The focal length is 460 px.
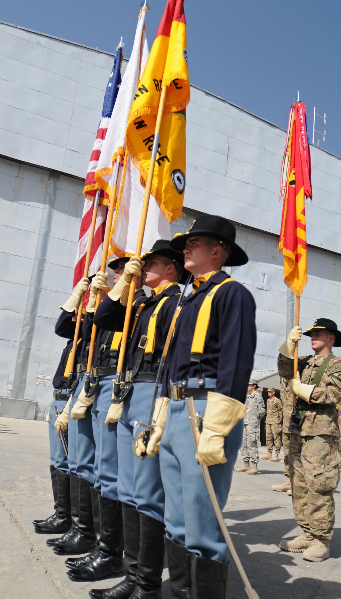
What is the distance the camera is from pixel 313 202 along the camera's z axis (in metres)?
19.3

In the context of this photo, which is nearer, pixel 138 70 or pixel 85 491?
pixel 85 491

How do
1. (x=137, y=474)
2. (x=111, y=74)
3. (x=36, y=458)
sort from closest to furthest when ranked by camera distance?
(x=137, y=474) → (x=111, y=74) → (x=36, y=458)

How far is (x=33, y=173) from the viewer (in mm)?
15147

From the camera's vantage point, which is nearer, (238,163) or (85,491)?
(85,491)

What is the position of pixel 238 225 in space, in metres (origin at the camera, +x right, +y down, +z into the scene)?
(2.67, -2.87, 17.92)

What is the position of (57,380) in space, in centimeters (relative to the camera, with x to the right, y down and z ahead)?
(-112, 80, 450)

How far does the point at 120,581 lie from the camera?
2.81 metres

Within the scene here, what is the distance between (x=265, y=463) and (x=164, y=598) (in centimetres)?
871

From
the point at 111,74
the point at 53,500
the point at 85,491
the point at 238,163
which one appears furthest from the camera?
the point at 238,163

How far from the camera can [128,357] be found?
3.18 meters

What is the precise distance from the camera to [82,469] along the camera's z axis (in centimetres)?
348

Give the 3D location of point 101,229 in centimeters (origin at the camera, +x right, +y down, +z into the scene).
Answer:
(-83, -85, 550)

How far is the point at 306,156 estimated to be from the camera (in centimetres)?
530

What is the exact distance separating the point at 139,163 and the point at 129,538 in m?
2.92

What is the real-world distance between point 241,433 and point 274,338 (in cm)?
1636

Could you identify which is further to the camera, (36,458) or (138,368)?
(36,458)

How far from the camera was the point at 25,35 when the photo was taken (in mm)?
15198

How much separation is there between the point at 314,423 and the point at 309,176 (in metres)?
2.88

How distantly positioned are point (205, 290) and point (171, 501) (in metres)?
1.06

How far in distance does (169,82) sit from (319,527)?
12.5 feet

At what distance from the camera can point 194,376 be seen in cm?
227

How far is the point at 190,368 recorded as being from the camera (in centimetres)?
229
